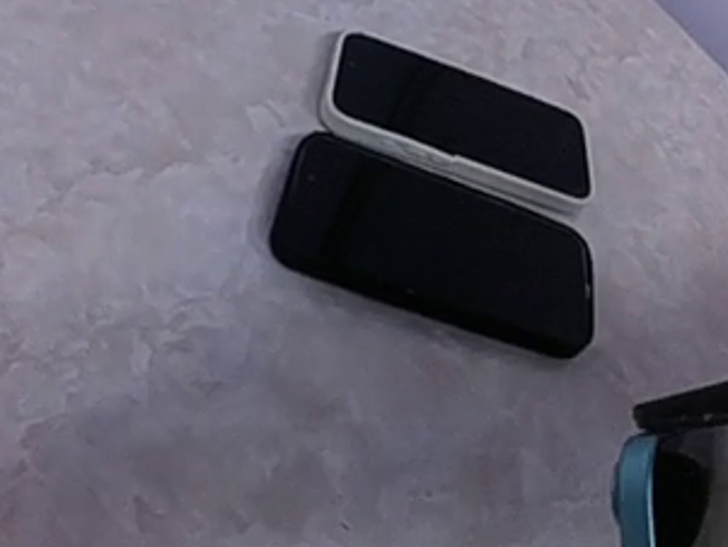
The camera's distance to the surface at [663, 361] comes out to 40.0 cm.
Of the surface at [407, 412] and the surface at [151, 514], the camera is farther from the surface at [407, 412].
Between the surface at [581, 323] and the surface at [37, 422], the one lying at greater depth is the surface at [581, 323].
Seen from the camera, the surface at [390, 61] lies at a depth of 44.0 cm.
The depth of the surface at [484, 521] is 31.7 cm.
A string stretched from the surface at [37, 422] to the surface at [663, 361] would measure 28.6 cm.
The distance of the surface at [151, 514] from the surface at [390, 61] is about 26.7 cm.
